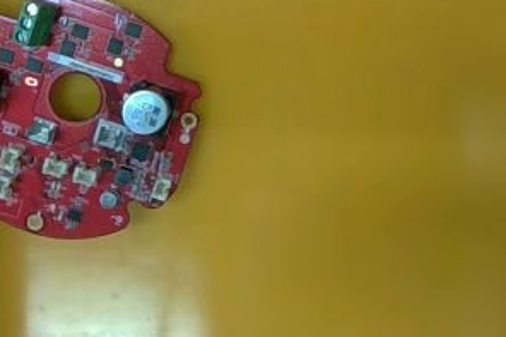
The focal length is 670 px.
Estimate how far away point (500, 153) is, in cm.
26.8
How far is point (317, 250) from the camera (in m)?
0.277
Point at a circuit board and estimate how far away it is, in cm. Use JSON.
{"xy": [19, 156], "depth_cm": 24.5}
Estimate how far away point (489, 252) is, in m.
0.280
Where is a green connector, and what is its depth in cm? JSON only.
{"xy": [36, 23], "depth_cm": 23.3}
